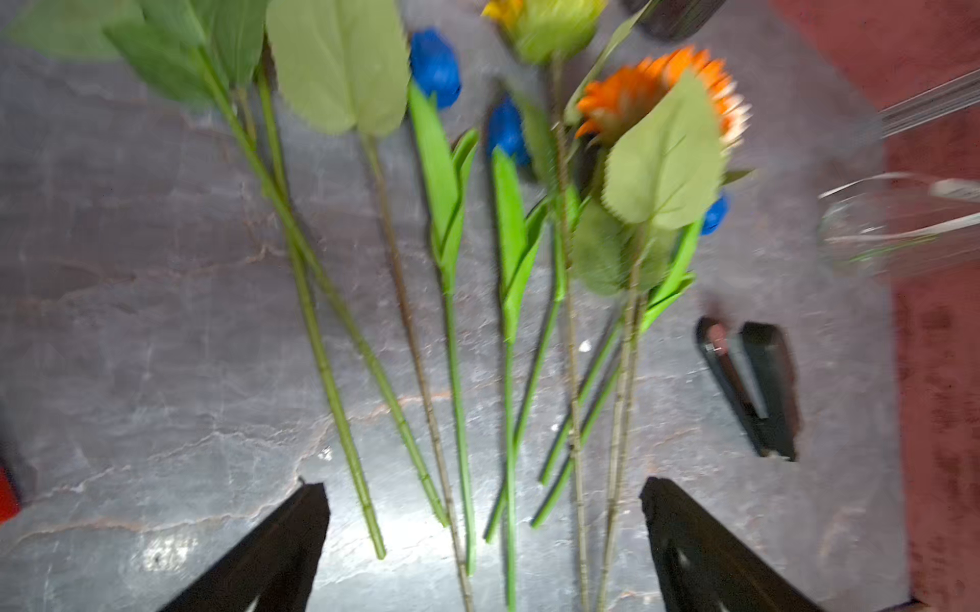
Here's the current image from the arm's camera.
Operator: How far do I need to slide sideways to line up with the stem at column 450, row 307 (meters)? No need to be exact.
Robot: 0.02 m left
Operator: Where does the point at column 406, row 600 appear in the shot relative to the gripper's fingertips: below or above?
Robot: below
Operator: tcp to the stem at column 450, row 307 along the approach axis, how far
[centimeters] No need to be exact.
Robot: 13 cm
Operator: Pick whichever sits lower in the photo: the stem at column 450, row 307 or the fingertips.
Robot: the fingertips
